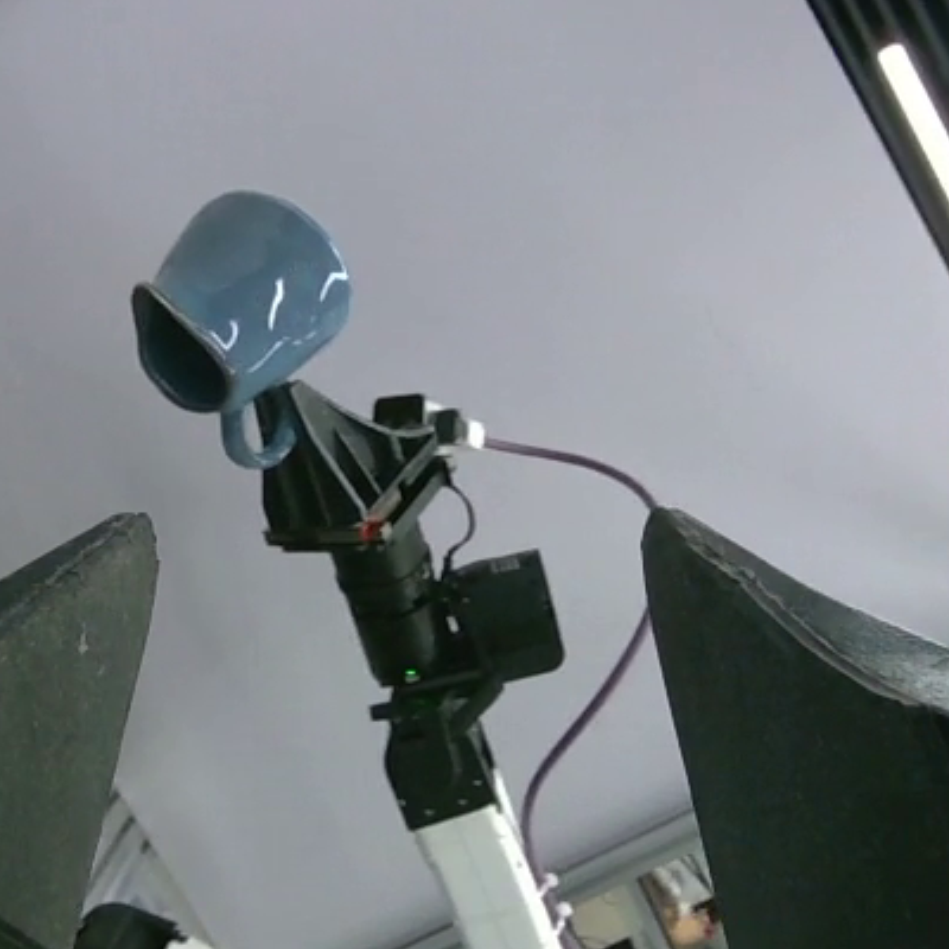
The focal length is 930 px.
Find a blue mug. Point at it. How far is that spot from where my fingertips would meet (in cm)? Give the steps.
Where the fingertips would meet: at (395, 529), depth ≈ 14.9 cm
Blue mug: at (247, 300), depth ≈ 42.3 cm
Forward = object depth - fingertip depth = 42.3 - 14.9 = 27.4 cm
Right of the fingertips ≈ -6.5 cm
Down from the fingertips ≈ -6.9 cm
Distance = √(forward² + right² + down²) = √(27.4² + (-6.5)² + (-6.9)²) = 29.0 cm
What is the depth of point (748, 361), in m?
0.83
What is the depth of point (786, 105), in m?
0.81
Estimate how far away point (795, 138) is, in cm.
81.0
